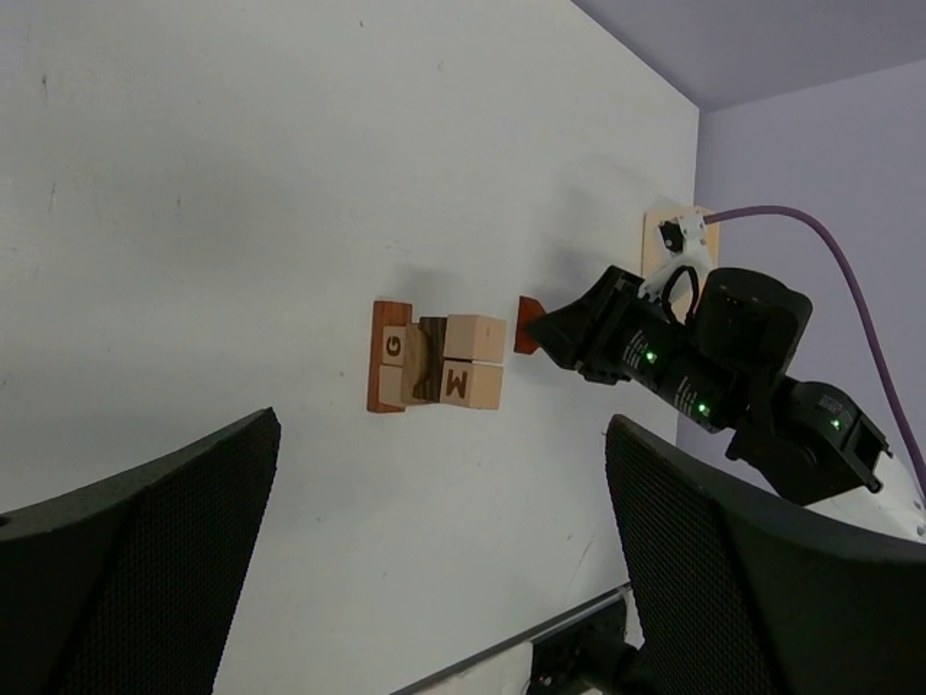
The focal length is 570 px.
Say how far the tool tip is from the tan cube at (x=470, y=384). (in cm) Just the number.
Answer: 23
